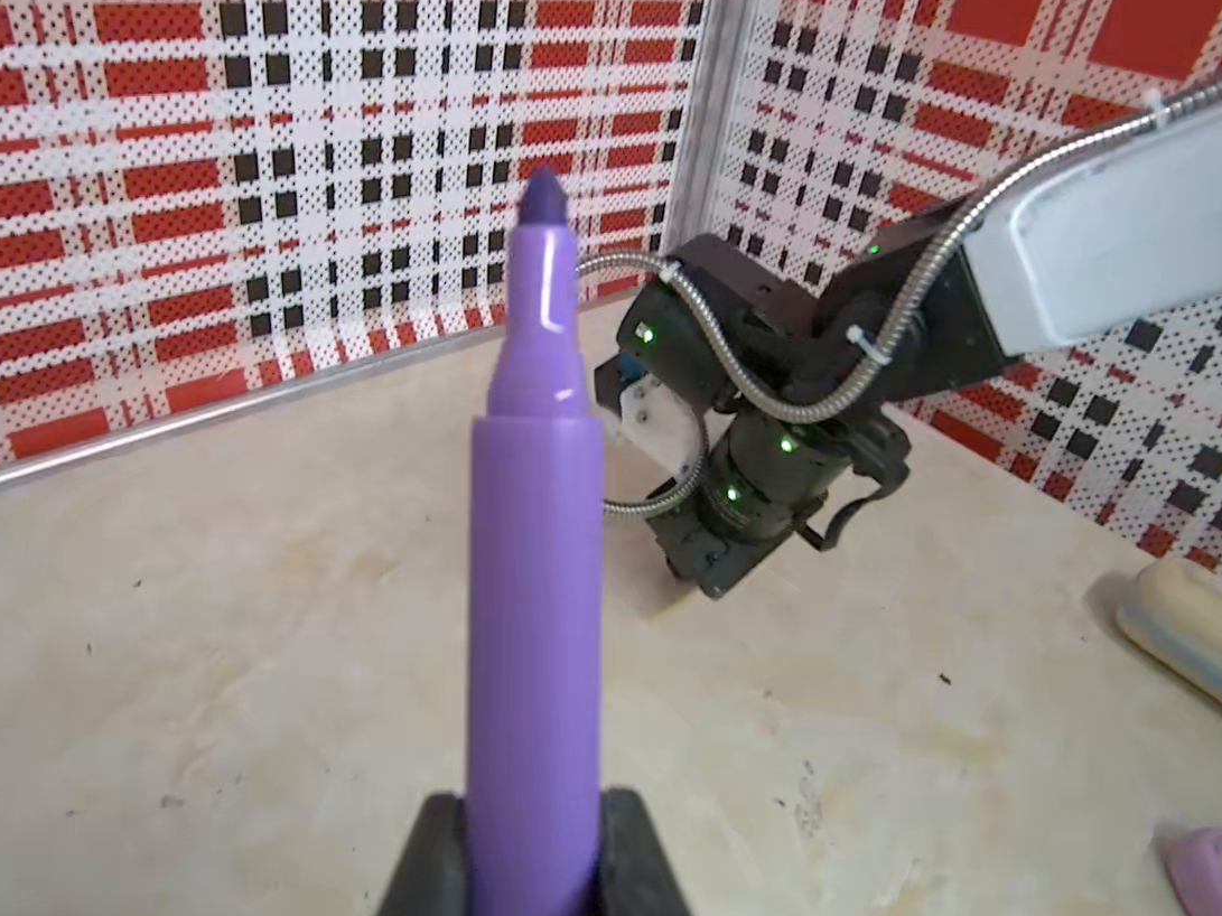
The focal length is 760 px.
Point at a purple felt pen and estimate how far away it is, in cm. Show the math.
Pixel: (518, 860)
Edges: (469, 628), (599, 630)
Apparent span = √((599 − 469)² + (630 − 628)²) = 130 px
Physical span ≈ 1.3 cm
Distance from the camera = focal length × physical span ÷ apparent span = 760 × 1.3 ÷ 130 = 7.6 cm
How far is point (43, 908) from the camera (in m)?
0.324
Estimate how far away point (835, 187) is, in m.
0.771
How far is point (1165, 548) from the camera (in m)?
0.628
